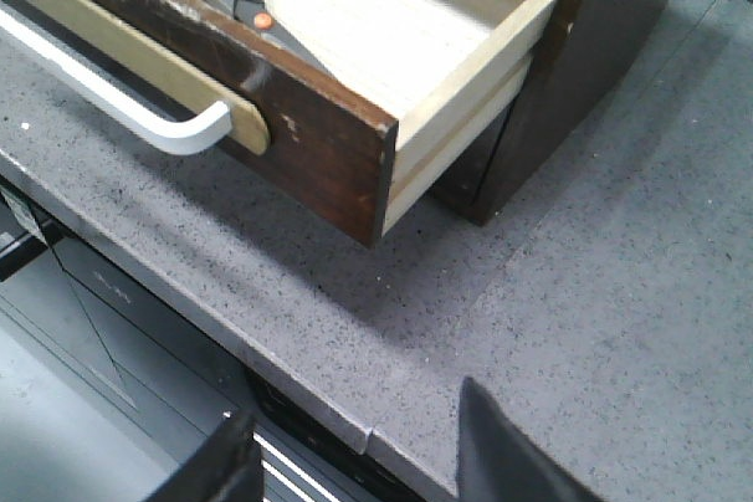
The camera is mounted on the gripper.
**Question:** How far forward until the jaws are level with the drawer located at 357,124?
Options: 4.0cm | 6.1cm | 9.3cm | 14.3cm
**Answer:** 14.3cm

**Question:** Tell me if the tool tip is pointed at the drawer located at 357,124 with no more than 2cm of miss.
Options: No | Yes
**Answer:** No

